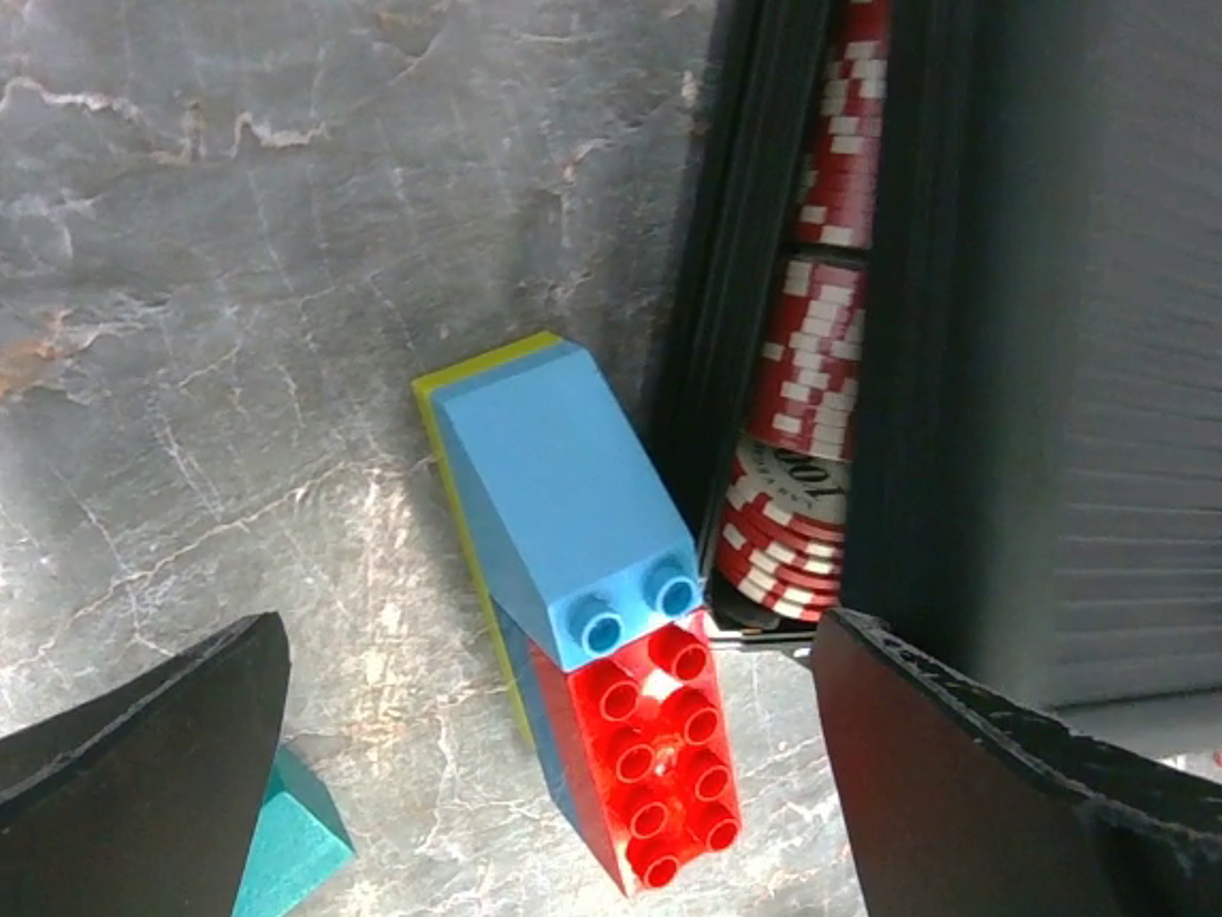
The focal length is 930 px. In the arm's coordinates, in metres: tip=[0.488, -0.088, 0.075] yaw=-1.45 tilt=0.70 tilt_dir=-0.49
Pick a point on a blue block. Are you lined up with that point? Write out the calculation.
Blue block: pixel (581, 538)
Where the gripper would land if lowered straight down: (425, 518)
Gap right in the picture ≈ 0.016 m
Gap up in the picture ≈ 0.006 m, after correcting for the viewing angle (in raw pixels, the point is below the landing spot)
Picture right, in the arm's axes = (cos(yaw), sin(yaw)) = (cos(-1.45), sin(-1.45)) = (0.121, -0.993)
Picture up, in the arm's axes = (-sin(yaw), cos(yaw)) = (0.993, 0.121)
Move = gap right × picture right + gap up × picture up = 0.016 × (0.121, -0.993) + 0.006 × (0.993, 0.121) = (0.008, -0.015) m
Goal = tip + move = (0.488, -0.088) + (0.008, -0.015) = (0.496, -0.103) m
Length of the move = √(0.008² + (-0.015)²) = 0.017 m
Lined up (within 0.02 m)? 0.017 < 0.02, so yes
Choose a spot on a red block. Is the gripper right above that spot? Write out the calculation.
Red block: pixel (636, 704)
Where the gripper would land if lowered straight down: (425, 518)
Gap right in the picture ≈ 0.025 m
Gap up in the picture ≈ -0.027 m
Picture right, in the arm's axes = (cos(yaw), sin(yaw)) = (cos(-1.45), sin(-1.45)) = (0.121, -0.993)
Picture up, in the arm's axes = (-sin(yaw), cos(yaw)) = (0.993, 0.121)
Move = gap right × picture right + gap up × picture up = 0.025 × (0.121, -0.993) + (-0.027) × (0.993, 0.121) = (-0.024, -0.028) m
Goal = tip + move = (0.488, -0.088) + (-0.024, -0.028) = (0.464, -0.116) m
Length of the move = √((-0.024)² + (-0.028)²) = 0.037 m
Lined up (within 0.02 m)? 0.037 ≥ 0.02, so no
